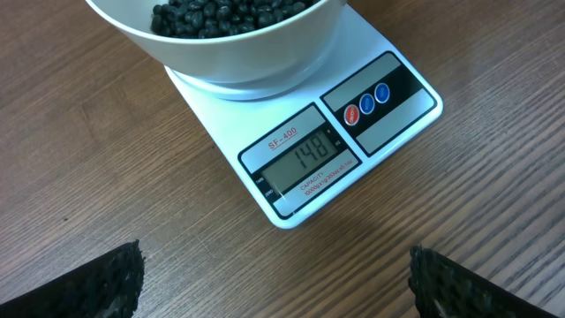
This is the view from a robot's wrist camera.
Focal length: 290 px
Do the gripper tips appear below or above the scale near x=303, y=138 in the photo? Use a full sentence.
In the photo, the gripper tips are below the scale near x=303, y=138.

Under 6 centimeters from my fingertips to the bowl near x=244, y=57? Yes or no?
no

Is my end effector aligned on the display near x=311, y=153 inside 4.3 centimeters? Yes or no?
yes

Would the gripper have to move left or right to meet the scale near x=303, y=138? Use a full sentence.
To line up with the scale near x=303, y=138, the gripper must shift right.

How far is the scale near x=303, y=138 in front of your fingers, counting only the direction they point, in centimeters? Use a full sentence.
The axial distance from the jaws to the scale near x=303, y=138 is 11.6 centimeters.

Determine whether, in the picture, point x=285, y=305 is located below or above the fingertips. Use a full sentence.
In the picture, point x=285, y=305 is below the fingertips.

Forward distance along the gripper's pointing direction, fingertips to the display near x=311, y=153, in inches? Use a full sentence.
The fingertips would draw level with the display near x=311, y=153 after a forward move of 4.3 inches.

